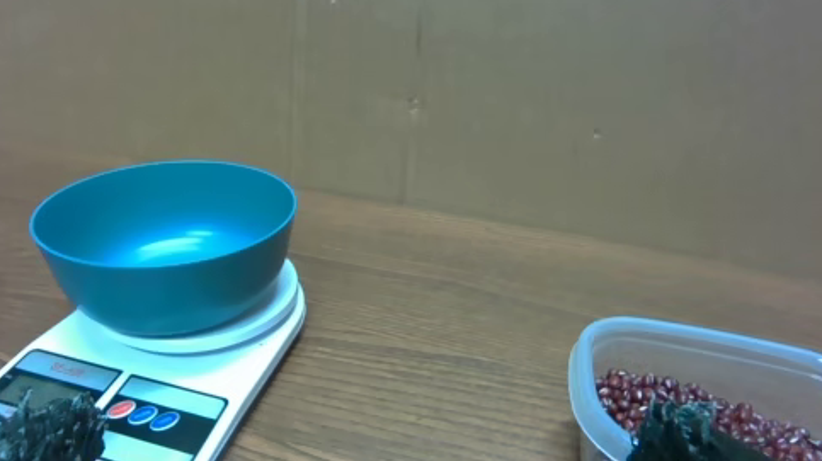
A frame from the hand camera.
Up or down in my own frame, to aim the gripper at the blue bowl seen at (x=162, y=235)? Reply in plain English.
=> For pointing at the blue bowl seen at (x=162, y=235), the required vertical shift in gripper coordinates is down.
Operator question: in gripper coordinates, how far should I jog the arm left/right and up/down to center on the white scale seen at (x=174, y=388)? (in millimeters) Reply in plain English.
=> The sideways and vertical offset from the gripper's axis to the white scale seen at (x=174, y=388) is 119 millimeters to the left and 153 millimeters down.
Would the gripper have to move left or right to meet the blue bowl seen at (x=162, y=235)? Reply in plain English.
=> Measured against the claw, the blue bowl seen at (x=162, y=235) lies left.
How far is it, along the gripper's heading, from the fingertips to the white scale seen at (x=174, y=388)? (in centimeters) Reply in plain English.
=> The approach-axis offset between the TCP and the white scale seen at (x=174, y=388) is 18.7 centimeters.
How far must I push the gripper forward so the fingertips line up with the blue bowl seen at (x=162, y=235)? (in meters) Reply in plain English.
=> In the gripper's forward direction, the gap from the tips to the blue bowl seen at (x=162, y=235) measures 0.328 meters.
